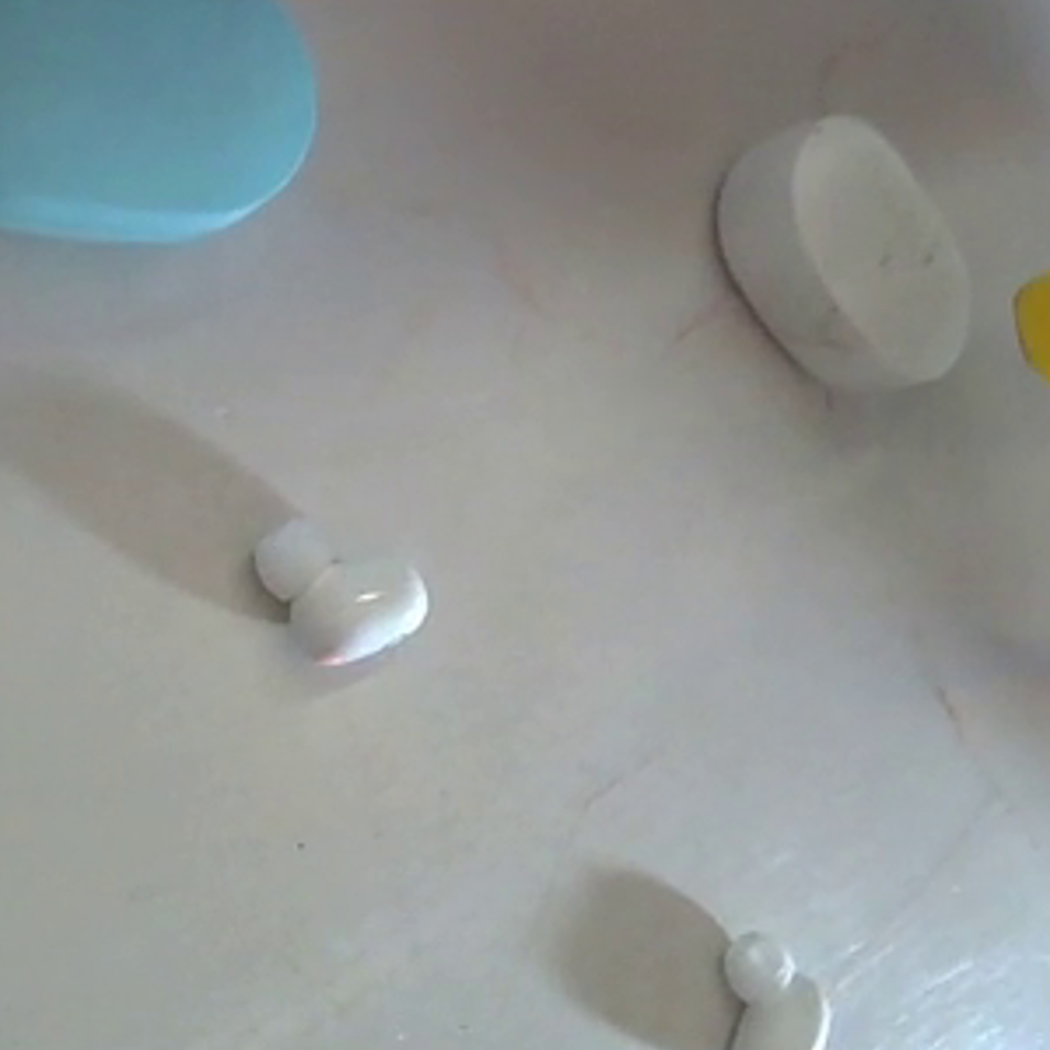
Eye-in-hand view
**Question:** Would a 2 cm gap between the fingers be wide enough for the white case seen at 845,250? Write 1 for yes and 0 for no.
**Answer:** 0

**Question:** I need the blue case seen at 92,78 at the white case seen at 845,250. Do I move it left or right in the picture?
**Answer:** right

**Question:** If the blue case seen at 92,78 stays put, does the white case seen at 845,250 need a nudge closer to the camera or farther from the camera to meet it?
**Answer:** closer

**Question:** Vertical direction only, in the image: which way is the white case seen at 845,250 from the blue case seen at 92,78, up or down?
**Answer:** down

